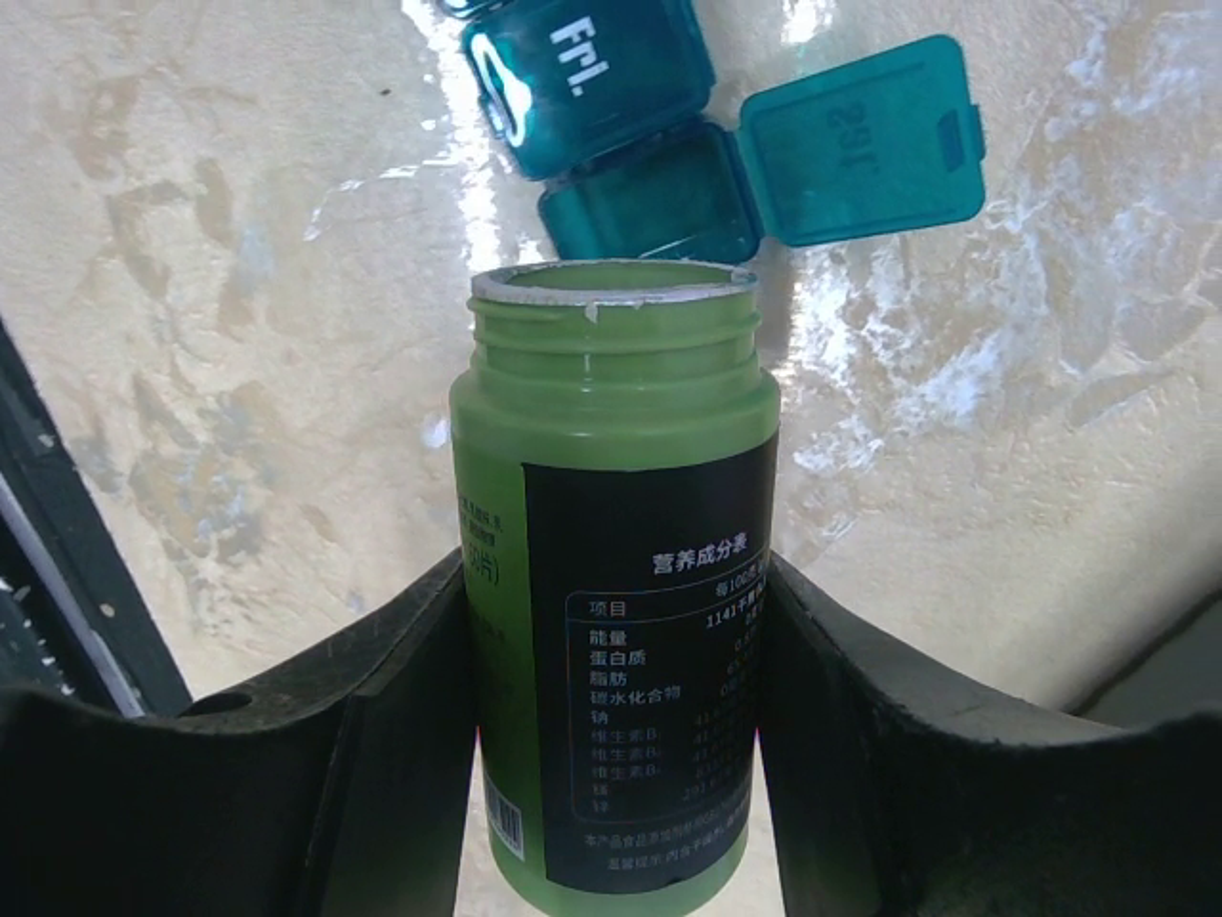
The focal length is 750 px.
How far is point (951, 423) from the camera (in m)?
0.185
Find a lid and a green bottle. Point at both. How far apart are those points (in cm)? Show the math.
Lid: at (867, 148), depth ≈ 12.1 cm
Green bottle: at (617, 405), depth ≈ 9.2 cm
Gap across the image ≈ 6.0 cm
Depth gap = 12.1 − 9.2 = 2.9 cm
Distance = √(gap across the image² + depth gap²) = √(6.0² + 2.9²) = 6.7 cm
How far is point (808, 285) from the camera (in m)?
0.170
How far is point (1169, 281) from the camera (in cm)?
16.3
